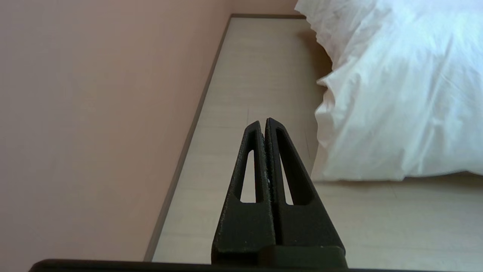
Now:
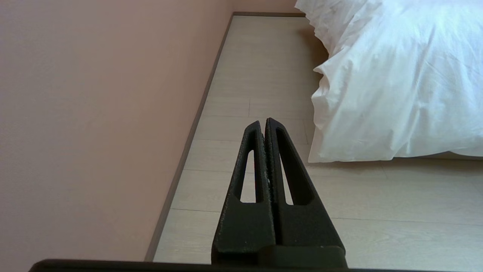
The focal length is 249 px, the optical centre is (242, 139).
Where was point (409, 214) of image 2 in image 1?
[421, 238]
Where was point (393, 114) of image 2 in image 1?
[405, 132]
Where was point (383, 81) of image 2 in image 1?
[395, 96]
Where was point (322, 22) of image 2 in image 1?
[324, 28]
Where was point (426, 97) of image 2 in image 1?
[442, 114]
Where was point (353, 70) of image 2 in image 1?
[361, 84]
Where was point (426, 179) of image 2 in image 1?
[437, 198]
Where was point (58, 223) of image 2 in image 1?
out of view
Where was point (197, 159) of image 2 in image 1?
[191, 176]
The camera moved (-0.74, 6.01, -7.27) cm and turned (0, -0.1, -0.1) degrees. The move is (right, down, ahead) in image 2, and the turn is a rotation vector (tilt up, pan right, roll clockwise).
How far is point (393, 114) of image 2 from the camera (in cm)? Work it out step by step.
Same point in image 1: (405, 132)
Lens distortion: small
Without the rotation = (405, 132) rotated by (0, 0.1, 0.1) degrees = (406, 132)
Shift in y = 132 − 114 = 18 px
Pixels from centre = 132 − 139 = -7 px
Depth = (focal length × move down − pixels from centre × move ahead) ÷ shift = (249 × 6.01 − (-7) × (-7.27)) ÷ 18 = (1496.49 − 50.89) ÷ 18 = 1445.6 ÷ 18 = 80.3 cm
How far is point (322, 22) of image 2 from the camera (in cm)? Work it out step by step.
Same point in image 1: (324, 28)
Lens distortion: small
Without the rotation = (324, 28) rotated by (0, 0.1, 0.1) degrees = (325, 28)
Shift in y = 28 − 22 = 6 px, too small to triangulate
Estimated depth ≈ 125.9 cm
